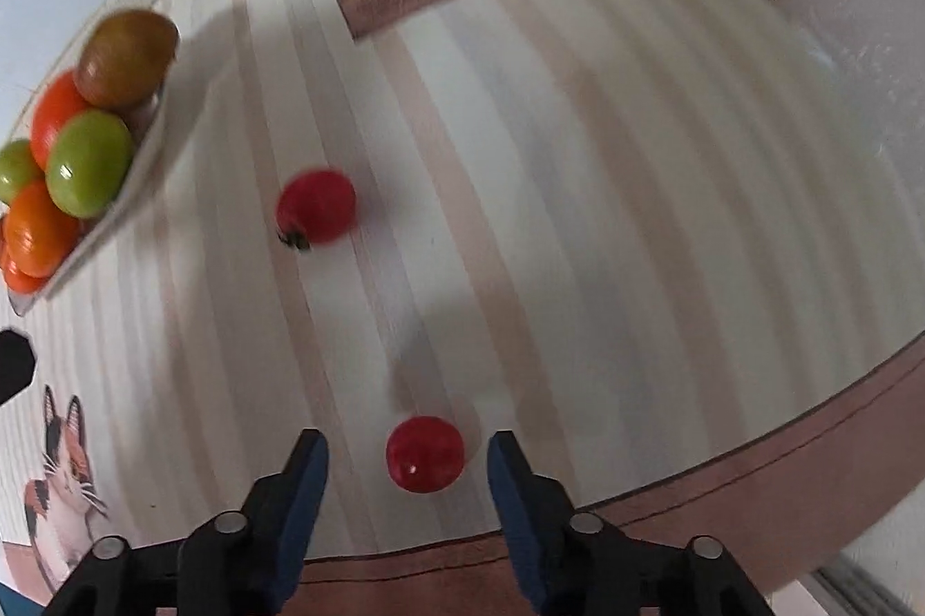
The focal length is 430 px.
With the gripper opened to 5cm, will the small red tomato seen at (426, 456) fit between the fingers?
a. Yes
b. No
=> a
